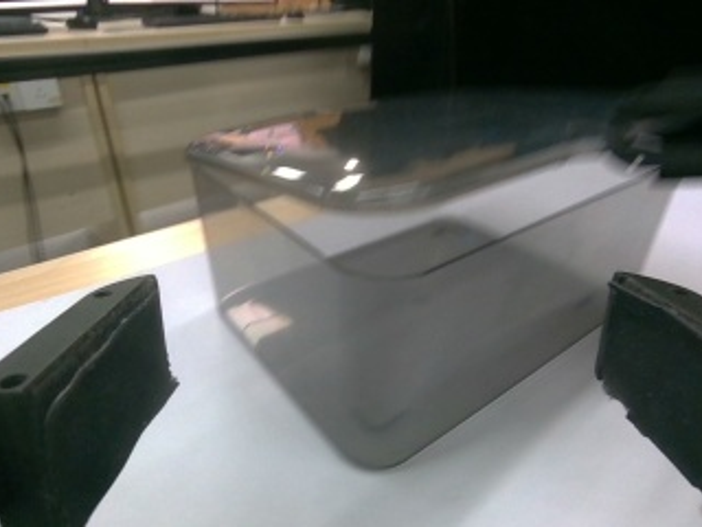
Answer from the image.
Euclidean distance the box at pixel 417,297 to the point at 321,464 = 93 mm
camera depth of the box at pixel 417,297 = 161 mm
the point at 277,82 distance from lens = 1542 mm
